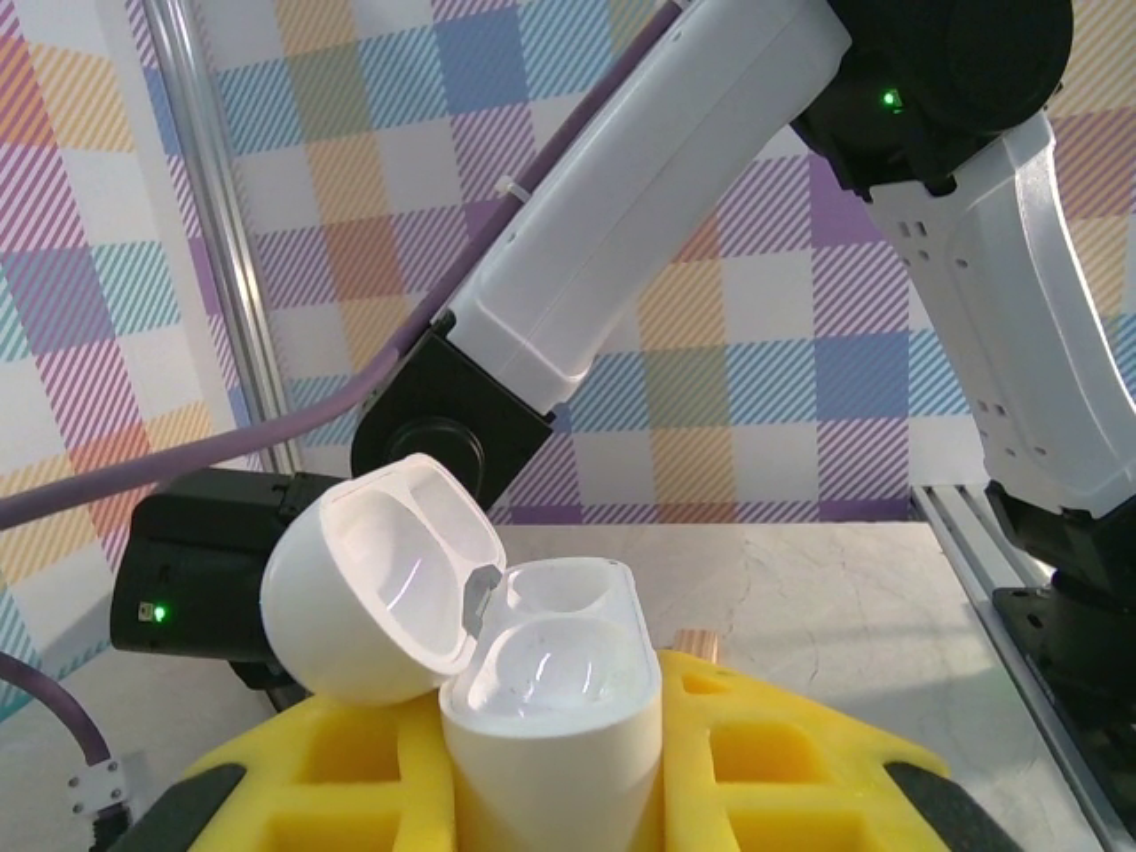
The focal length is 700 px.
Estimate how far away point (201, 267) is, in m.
0.797
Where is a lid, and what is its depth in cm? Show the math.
Position in the image: (380, 577)
Edge pixels: (321, 497), (443, 680)
Size in the image = sqrt((443 - 321)^2 + (680 - 497)^2) = 220 px
Physical size: about 2.2 cm
Depth = focal length * physical size / size in the image = 700 * 2.2 / 220 = 7.0 cm
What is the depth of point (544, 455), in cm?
81.2
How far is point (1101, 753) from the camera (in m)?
0.358
